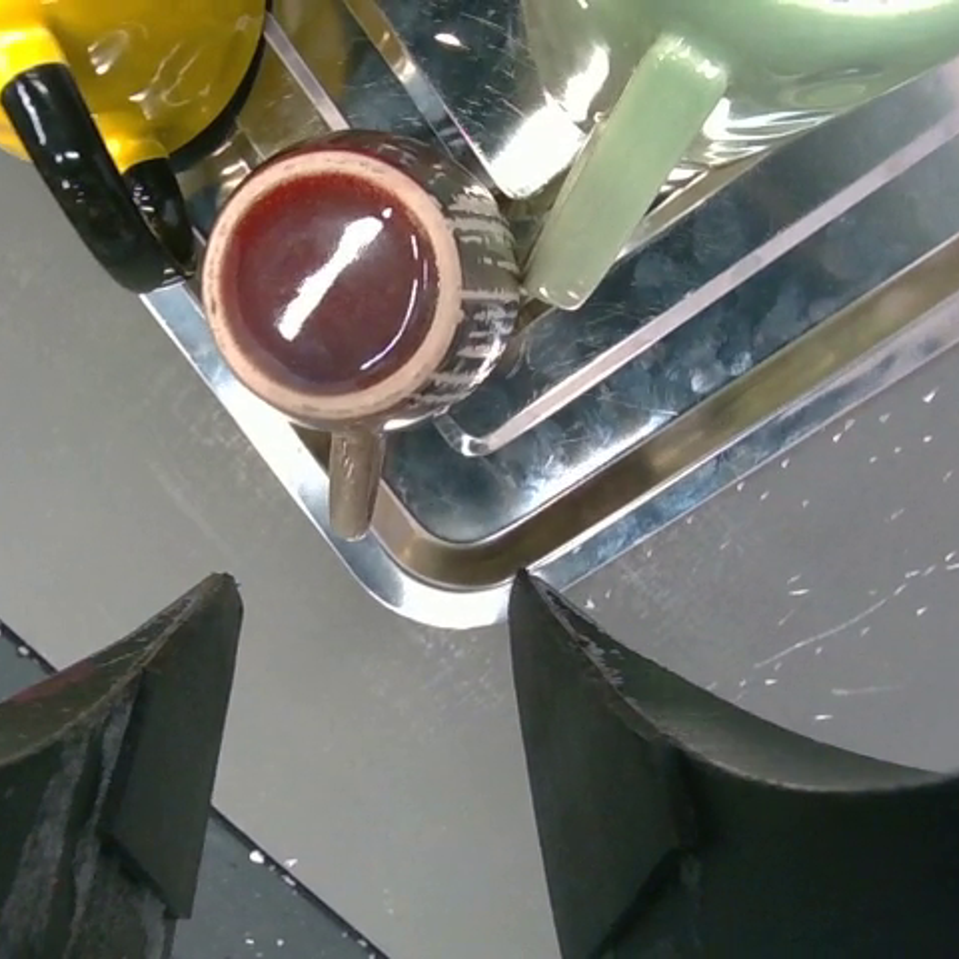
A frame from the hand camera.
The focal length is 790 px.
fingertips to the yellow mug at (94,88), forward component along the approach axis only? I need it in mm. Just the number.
70
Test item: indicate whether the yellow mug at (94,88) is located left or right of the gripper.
left
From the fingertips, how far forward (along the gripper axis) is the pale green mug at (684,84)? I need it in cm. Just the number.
4.5
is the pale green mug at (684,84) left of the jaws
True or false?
False.
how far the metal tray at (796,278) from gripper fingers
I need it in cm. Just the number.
13.6
